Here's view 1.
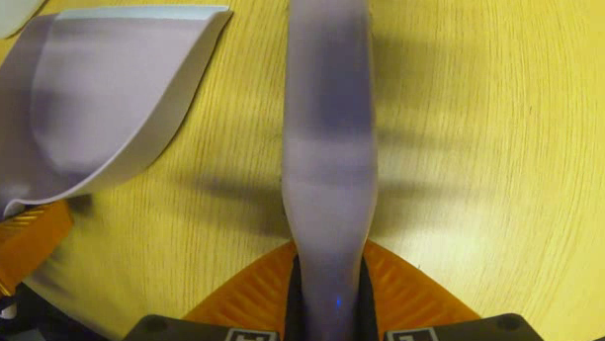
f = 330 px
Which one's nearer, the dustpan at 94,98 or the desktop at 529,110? The desktop.
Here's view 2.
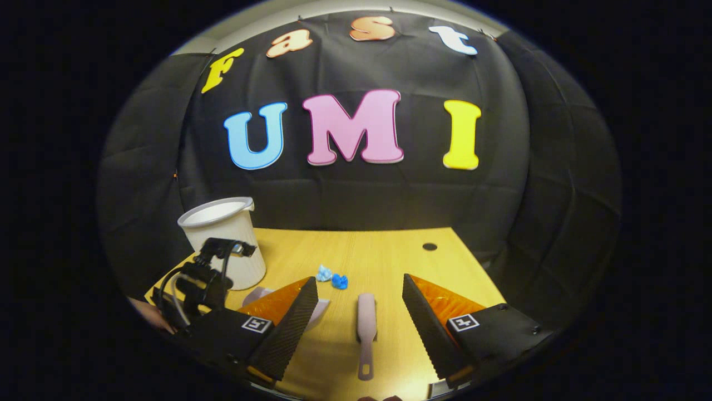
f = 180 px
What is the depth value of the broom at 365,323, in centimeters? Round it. 27 centimetres.
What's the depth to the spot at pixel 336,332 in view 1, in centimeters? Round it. 11 centimetres.
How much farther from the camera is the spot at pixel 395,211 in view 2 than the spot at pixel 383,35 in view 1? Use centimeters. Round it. 55 centimetres.
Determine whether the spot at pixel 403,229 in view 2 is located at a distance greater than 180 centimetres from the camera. No.
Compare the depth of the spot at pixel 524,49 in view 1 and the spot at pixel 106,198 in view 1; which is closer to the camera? The spot at pixel 524,49 in view 1.
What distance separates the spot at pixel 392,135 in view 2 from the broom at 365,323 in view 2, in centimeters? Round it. 64 centimetres.
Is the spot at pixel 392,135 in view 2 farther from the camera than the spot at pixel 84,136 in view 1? Yes.
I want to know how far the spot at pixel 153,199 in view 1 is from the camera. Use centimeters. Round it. 18 centimetres.
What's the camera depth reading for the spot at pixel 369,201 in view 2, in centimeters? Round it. 69 centimetres.
